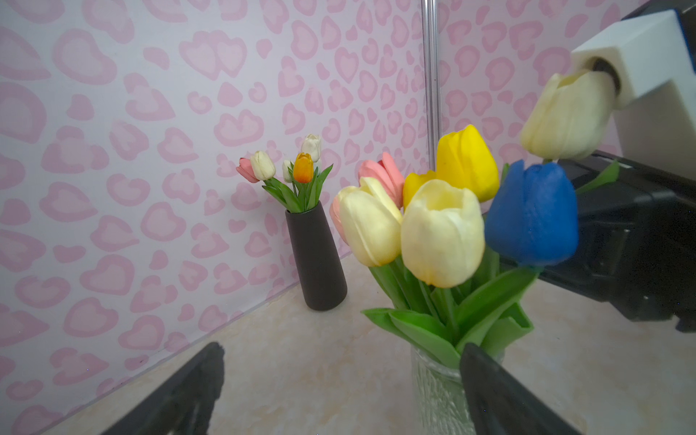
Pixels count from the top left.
(1) A shout from the camera bounces off each object. Which of the yellow-cream tulip at <443, 243> or the black vase sends its echo back slower?
Solution: The black vase
(2) If this shot were displayed unmirrored, unlike a selfie preview, is the yellow-cream tulip at <443, 243> on the left or right of the black vase?
Solution: Right
(3) If the robot kept only the left half of the image, would the blue tulip at <533, 213> still be visible?
Solution: No
(4) Suppose the black vase is to be moved into the blue tulip at <533, 213>'s column of the photo. Is the needed shift toward the left?
Solution: No
(5) Relative to the black vase, does the yellow-cream tulip at <443, 243> belong to the foreground or the background of the shot?
Solution: The foreground
